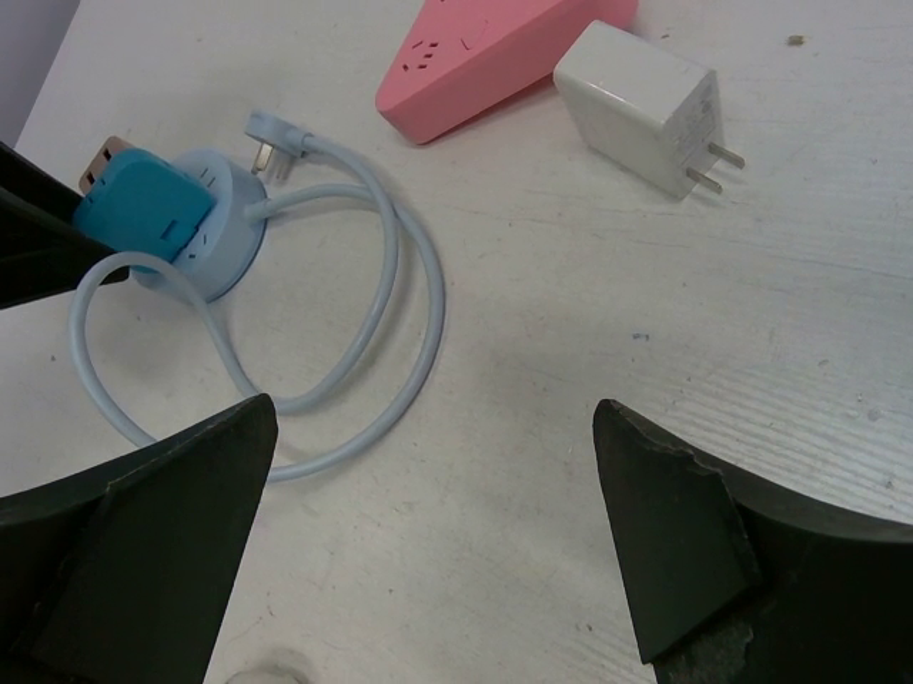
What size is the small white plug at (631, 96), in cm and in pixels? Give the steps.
Real span ≈ 8.2 cm
Endpoints: (565, 56), (743, 163)
Span in the image = √((743 - 565)² + (163 - 56)²) = 208 px
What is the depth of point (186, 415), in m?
0.35
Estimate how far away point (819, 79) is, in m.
0.22
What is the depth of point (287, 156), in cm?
36.6
